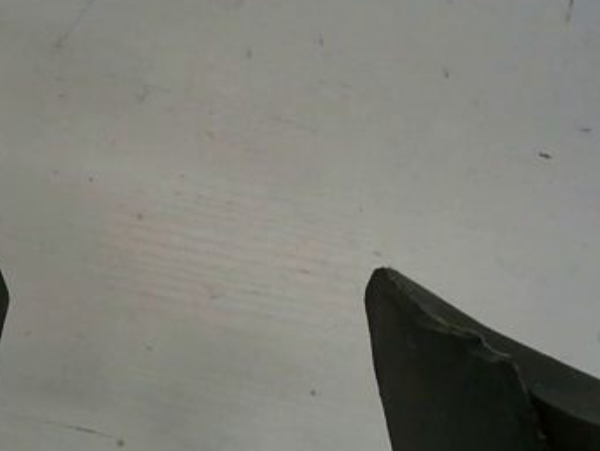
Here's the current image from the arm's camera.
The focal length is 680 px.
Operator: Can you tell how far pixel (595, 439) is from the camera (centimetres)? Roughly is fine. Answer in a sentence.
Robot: From where the picture was taken, pixel (595, 439) is about 7 centimetres away.
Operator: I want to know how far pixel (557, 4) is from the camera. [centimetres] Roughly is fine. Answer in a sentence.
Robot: The camera is separated from pixel (557, 4) by 30 centimetres.
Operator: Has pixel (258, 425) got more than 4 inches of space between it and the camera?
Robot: Yes
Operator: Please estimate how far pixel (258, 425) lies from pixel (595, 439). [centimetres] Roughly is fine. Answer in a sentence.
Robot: distance from pixel (258, 425) to pixel (595, 439) is roughly 20 centimetres
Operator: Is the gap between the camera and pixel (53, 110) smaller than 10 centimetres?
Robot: No
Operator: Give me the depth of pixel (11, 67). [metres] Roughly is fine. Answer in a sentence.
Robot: Measured from the camera, pixel (11, 67) is 0.26 metres away.
